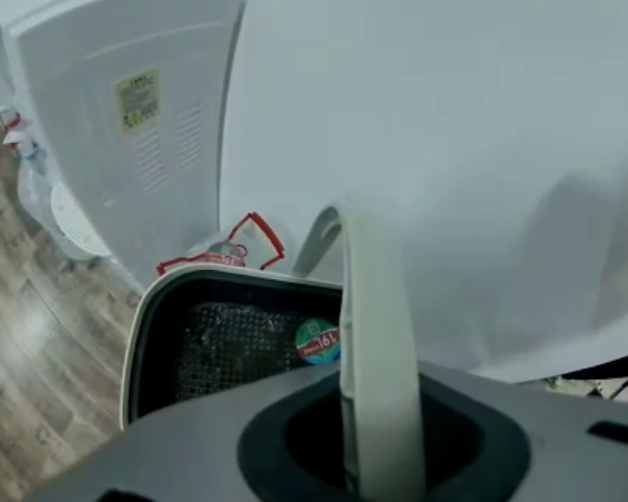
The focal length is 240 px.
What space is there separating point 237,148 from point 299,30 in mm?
270

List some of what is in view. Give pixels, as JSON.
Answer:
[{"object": "black container", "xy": [209, 350]}, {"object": "round sticker", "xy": [319, 344]}, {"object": "white dispenser", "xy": [109, 109]}]

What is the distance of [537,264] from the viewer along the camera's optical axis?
1.007 ft

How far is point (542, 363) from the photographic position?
47.5 centimetres

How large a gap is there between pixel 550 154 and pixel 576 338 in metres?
0.555

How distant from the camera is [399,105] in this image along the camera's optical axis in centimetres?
26.6

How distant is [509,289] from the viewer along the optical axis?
0.381 metres

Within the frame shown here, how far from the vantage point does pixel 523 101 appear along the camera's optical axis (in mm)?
176

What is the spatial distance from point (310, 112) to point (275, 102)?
0.217 feet

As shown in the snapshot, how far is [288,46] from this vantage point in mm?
277

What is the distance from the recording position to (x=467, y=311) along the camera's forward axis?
0.483 meters

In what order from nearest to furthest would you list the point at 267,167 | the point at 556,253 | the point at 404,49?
the point at 404,49 < the point at 556,253 < the point at 267,167

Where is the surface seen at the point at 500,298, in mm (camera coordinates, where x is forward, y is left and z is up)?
(411, -399, -112)

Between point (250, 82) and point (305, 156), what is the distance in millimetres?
157

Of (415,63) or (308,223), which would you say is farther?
(308,223)

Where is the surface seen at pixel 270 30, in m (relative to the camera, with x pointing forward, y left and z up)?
(0.269, 0.080, 0.310)

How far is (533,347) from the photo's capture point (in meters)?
0.459

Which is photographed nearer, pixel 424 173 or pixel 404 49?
pixel 404 49
